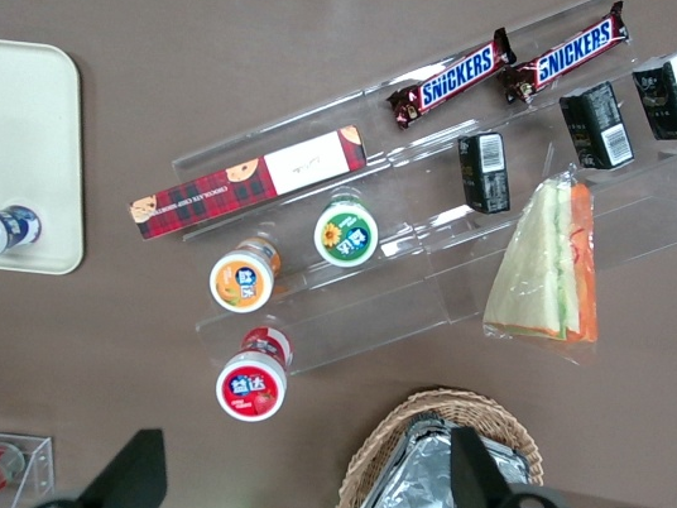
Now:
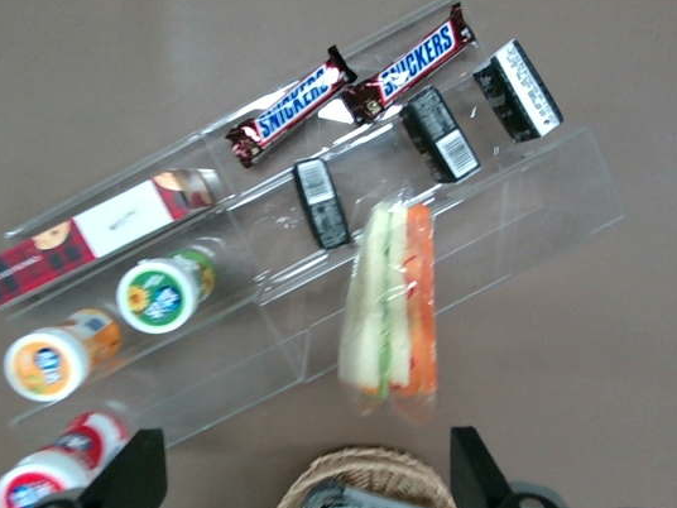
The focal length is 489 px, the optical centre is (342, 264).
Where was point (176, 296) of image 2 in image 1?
[364, 237]
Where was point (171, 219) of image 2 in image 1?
[348, 169]
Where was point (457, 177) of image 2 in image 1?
[613, 165]
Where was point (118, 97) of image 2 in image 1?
[286, 48]
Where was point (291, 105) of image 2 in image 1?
[454, 78]
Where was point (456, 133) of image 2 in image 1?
[619, 126]
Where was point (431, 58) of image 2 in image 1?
[588, 51]
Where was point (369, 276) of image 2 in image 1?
[544, 241]
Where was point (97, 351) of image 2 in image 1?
[274, 276]
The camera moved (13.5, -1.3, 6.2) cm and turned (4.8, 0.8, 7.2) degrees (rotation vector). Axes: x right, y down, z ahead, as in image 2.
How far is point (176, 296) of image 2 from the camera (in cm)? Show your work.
In image 1: (364, 237)
Lens distortion: small
Corrected for the turn = (364, 237) rotated by (-4.8, -0.8, -7.2) degrees = (356, 276)
Shift in x = 356 - 176 = 180 px
Pixels from centre = 356 - 342 = 14 px
Depth = (focal length * move right - pixels from centre * move ahead) / shift = (489 * 13.5 - 14 * 6.2) / 180 = (6601.5 - 86.8) / 180 = 6514.7 / 180 = 36.2 cm
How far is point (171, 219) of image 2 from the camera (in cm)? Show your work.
In image 1: (348, 169)
Lens distortion: small
Corrected for the turn = (348, 169) rotated by (-4.8, -0.8, -7.2) degrees = (332, 211)
Shift in x = 332 - 171 = 161 px
Pixels from centre = 332 - 342 = -10 px
Depth = (focal length * move right - pixels from centre * move ahead) / shift = (489 * 13.5 - (-10) * 6.2) / 161 = (6601.5 - (-62)) / 161 = 6663.5 / 161 = 41.4 cm
